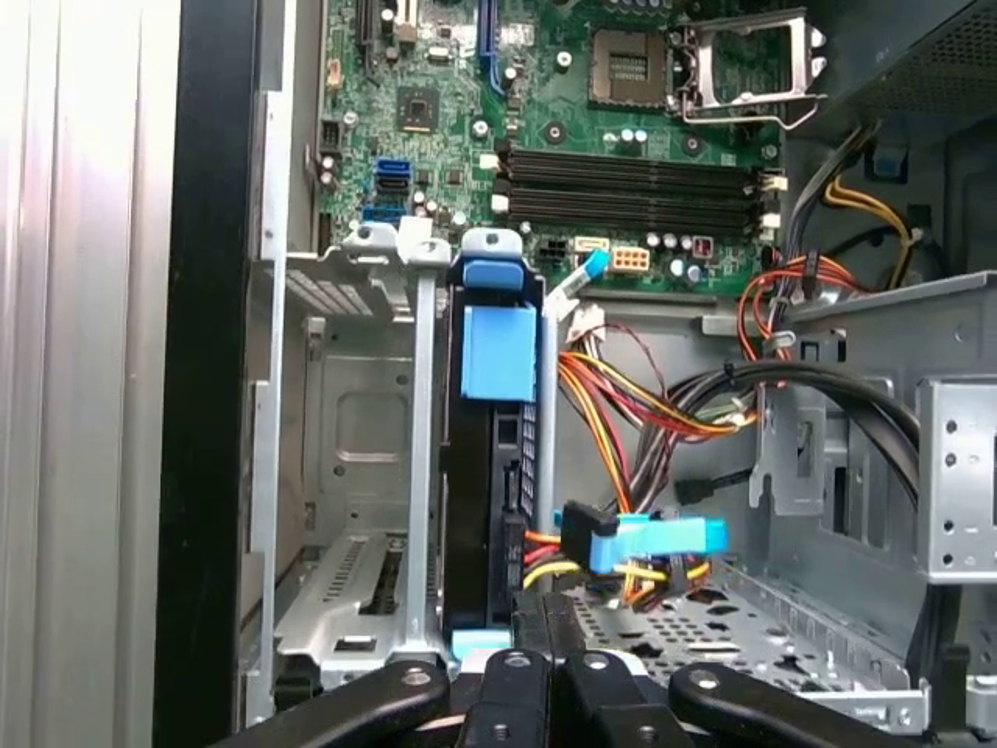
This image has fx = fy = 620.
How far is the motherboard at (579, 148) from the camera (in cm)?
32.3
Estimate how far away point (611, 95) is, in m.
0.321
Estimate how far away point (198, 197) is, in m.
0.152
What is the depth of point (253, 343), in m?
0.156
